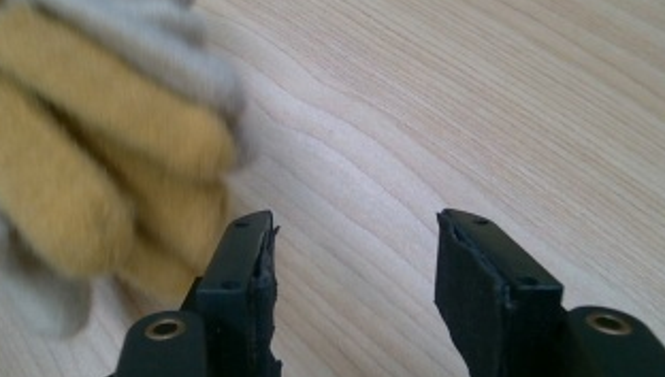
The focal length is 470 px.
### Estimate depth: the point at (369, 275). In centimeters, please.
Its depth is about 16.1 centimeters.

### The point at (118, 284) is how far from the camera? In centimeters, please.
16.1 centimeters or so.

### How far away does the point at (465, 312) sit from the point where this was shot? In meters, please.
Roughly 0.086 meters.

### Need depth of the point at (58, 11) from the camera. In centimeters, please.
11.9 centimeters or so.

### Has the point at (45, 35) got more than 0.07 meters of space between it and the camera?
Yes

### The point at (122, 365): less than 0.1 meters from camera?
Yes

